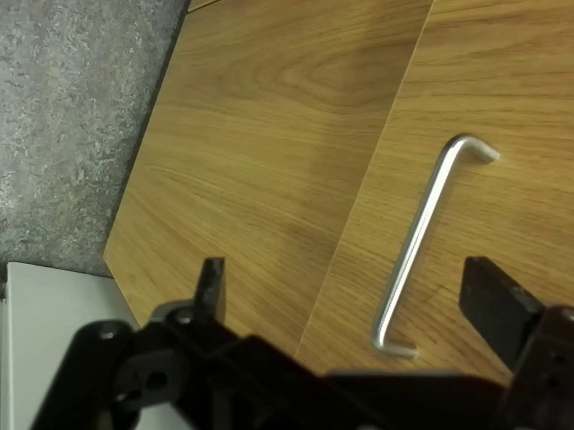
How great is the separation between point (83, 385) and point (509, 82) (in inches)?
8.60

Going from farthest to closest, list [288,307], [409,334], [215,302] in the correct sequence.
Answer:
[288,307] → [409,334] → [215,302]

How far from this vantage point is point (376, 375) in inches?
3.84

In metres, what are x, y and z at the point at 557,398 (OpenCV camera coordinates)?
(0.049, 0.033, 0.083)

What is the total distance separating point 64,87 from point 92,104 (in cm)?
5.7

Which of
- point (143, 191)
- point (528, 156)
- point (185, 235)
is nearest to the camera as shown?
point (528, 156)

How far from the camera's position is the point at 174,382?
0.376ft

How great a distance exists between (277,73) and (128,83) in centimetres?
53.8

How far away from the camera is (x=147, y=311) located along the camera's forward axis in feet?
1.806

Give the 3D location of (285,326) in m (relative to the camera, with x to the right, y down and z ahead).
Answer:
(-0.001, 0.081, 0.317)

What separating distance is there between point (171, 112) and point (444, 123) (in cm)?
52.8

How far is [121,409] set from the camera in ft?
0.307

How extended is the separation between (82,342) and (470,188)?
0.186 m

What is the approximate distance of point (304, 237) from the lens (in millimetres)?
327

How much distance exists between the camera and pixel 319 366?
0.268 metres

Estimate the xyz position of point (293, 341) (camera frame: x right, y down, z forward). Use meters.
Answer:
(0.004, 0.088, 0.305)

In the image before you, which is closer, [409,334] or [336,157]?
[409,334]

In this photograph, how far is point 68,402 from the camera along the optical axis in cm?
8.3

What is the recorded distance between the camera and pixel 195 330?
0.109m

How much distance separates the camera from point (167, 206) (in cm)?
58.5

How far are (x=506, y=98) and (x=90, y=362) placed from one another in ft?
0.687

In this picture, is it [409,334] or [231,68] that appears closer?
[409,334]

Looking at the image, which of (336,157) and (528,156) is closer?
(528,156)
